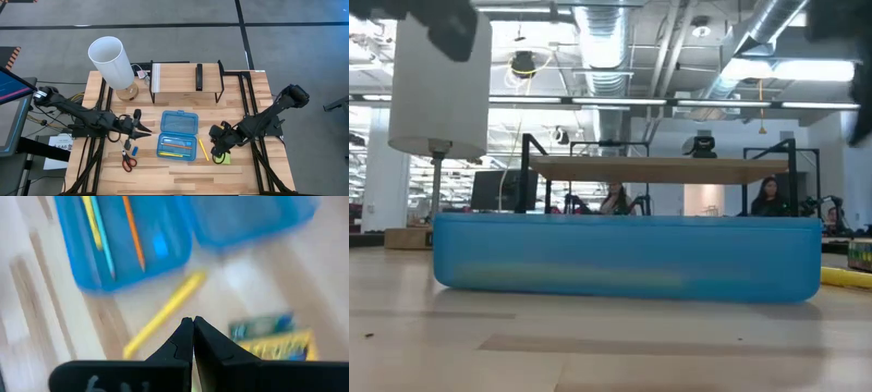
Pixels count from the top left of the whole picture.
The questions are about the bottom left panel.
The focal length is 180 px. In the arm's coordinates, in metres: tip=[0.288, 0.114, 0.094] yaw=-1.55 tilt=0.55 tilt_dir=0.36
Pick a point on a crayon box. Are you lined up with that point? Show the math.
Crayon box: pixel (270, 339)
Where the gripper would land: (201, 324)
Offset right in the image ~ 0.066 m
Offset up in the image ~ -0.013 m
Image right, in the arm's axes = (cos(yaw), sin(yaw)) = (cos(-1.55), sin(-1.55)) = (0.021, -1.000)
Image up, in the arm's axes = (-sin(yaw), cos(yaw)) = (1.000, 0.021)
Move = offset right * image right + offset up * image up = 0.066 * (0.021, -1.000) + (-0.013) * (1.000, 0.021) = (-0.012, -0.066) m
Goal = tip + move = (0.288, 0.114) + (-0.012, -0.066) = (0.276, 0.048) m
Length of the move = sqrt((-0.012)**2 + (-0.066)**2) = 0.067 m
Lined up (within 0.02 m)? 0.067 >= 0.02, so no
